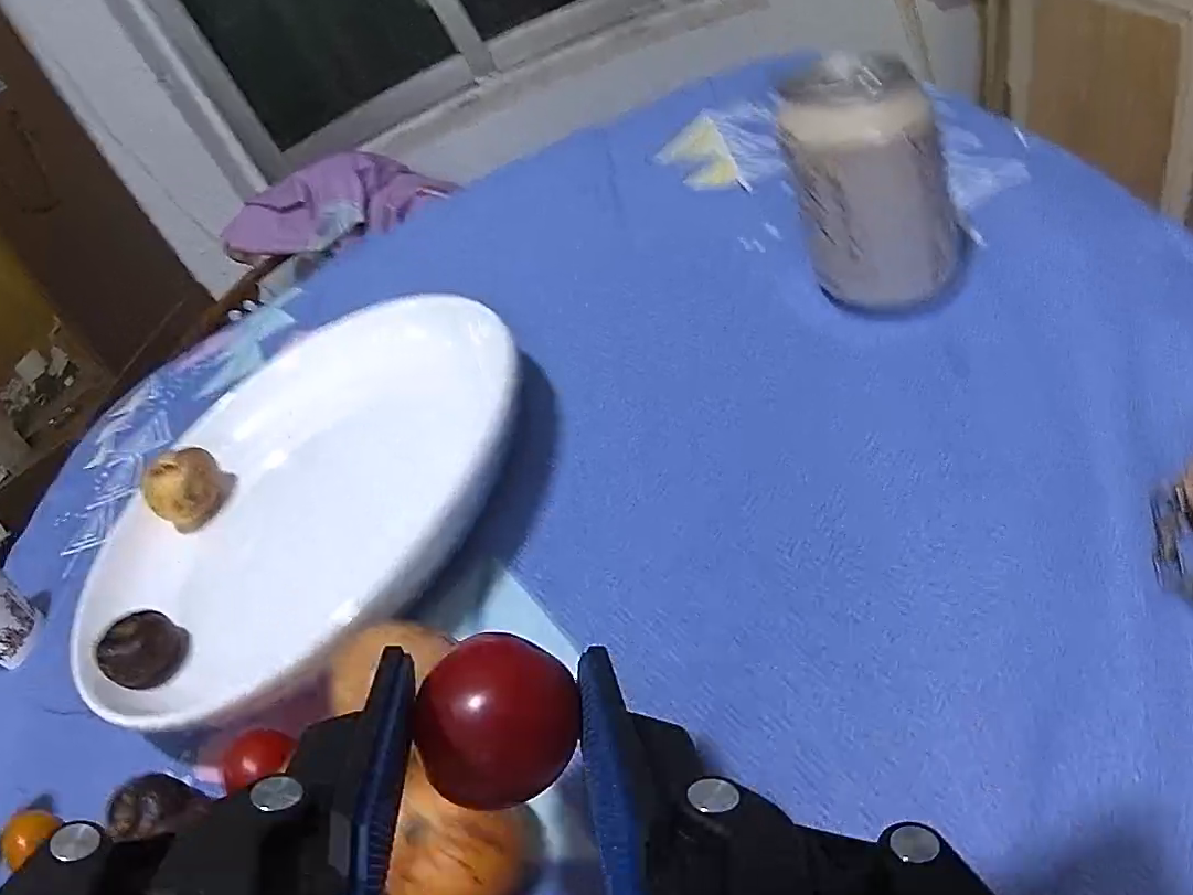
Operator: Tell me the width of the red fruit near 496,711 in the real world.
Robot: ~2.7 cm
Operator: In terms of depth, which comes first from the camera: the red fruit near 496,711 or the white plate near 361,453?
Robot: The red fruit
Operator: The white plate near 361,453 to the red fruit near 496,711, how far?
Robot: ~23.8 cm
